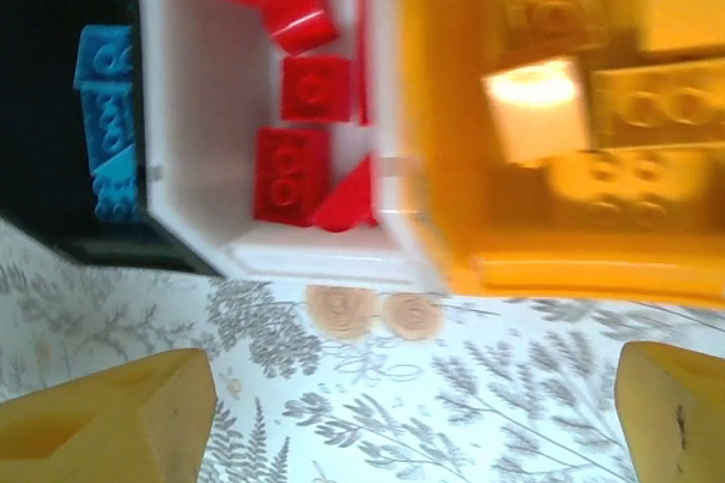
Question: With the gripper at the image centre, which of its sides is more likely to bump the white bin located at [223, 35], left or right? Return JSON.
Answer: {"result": "left"}

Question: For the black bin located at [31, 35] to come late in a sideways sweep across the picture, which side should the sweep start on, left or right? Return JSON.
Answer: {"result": "right"}

